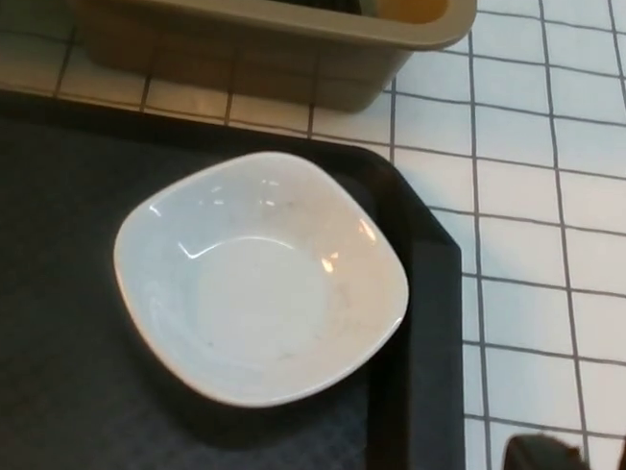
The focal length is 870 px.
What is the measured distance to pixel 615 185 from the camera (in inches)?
20.59

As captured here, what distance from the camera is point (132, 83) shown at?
50.3 cm

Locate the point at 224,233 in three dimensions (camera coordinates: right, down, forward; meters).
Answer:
(-0.046, -0.001, 0.452)

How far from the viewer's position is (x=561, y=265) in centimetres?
48.6

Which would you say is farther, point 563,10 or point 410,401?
point 563,10

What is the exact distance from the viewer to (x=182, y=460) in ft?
1.276

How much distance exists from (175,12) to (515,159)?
0.709ft

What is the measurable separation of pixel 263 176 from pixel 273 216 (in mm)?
22

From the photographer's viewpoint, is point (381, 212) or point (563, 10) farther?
point (563, 10)

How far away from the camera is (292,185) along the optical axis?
0.451m

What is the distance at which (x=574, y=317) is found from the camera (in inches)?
18.48

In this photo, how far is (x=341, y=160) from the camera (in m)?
0.489

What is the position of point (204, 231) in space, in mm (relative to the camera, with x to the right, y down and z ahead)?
(-56, -2, 447)

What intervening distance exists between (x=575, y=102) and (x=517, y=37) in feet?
0.197

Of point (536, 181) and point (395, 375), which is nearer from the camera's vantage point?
point (395, 375)

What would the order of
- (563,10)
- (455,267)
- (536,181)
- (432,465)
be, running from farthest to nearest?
(563,10) > (536,181) > (455,267) > (432,465)

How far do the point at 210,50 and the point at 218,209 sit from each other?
0.088 metres

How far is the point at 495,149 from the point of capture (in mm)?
523

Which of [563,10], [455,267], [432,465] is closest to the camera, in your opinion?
[432,465]

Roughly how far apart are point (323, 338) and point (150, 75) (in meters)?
0.190

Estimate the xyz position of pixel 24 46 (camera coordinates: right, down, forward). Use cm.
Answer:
(-16.7, -10.9, 50.5)

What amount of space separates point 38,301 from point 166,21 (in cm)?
15.5

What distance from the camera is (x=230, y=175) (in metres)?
0.445
